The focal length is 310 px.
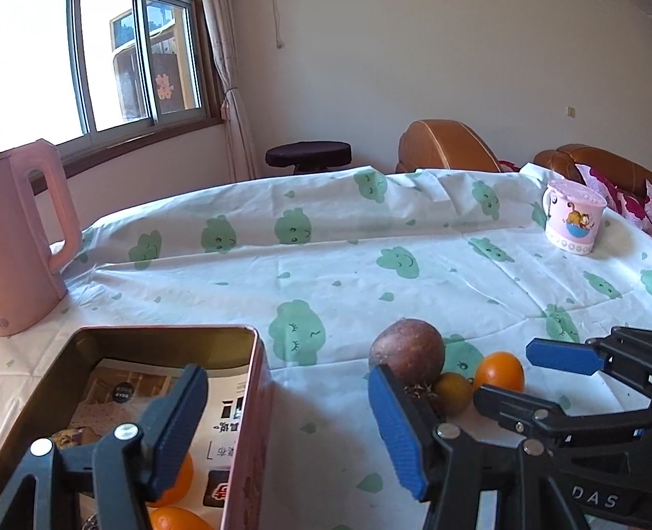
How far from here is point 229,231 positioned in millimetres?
364

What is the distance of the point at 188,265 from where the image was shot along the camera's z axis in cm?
32.7

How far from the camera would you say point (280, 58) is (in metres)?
2.056

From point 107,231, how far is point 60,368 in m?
0.255

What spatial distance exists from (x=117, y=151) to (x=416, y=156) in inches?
60.13

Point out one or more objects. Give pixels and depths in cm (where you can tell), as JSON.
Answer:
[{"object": "dark stool", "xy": [308, 154], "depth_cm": 191.8}, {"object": "pink kettle", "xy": [8, 243]}]

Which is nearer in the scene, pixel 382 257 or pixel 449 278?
pixel 449 278

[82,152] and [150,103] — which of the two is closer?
[82,152]

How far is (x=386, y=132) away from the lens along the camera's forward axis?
2.275m

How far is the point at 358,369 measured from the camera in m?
0.202

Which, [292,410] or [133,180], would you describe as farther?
[133,180]

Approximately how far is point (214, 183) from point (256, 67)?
41.52 inches

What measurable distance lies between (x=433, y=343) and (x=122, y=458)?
0.518ft

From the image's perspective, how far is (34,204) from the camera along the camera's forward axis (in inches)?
9.66

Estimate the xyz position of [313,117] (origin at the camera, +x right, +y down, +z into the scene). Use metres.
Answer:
(-0.068, -1.173, 2.277)

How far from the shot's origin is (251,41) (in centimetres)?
198.7

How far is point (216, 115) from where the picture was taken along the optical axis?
201.2cm

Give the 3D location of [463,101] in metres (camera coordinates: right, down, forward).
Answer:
(1.110, -1.288, 2.039)
